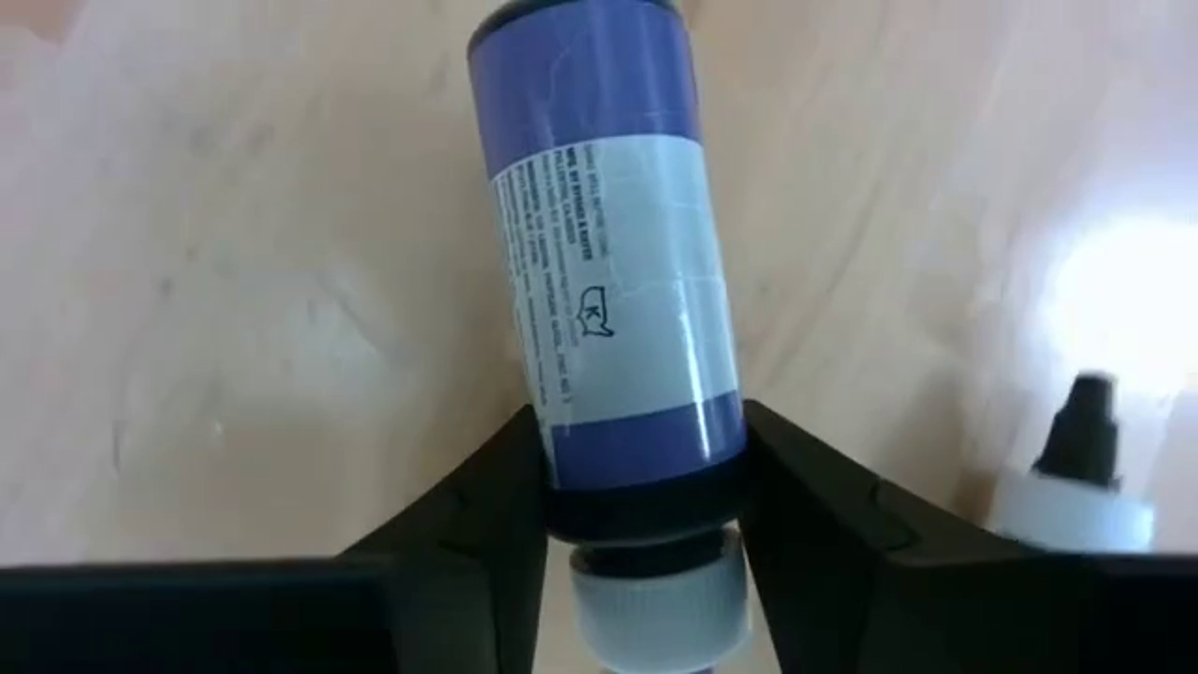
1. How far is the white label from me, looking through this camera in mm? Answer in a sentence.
I'd estimate 80 millimeters.
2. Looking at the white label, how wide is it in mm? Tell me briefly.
31 millimeters
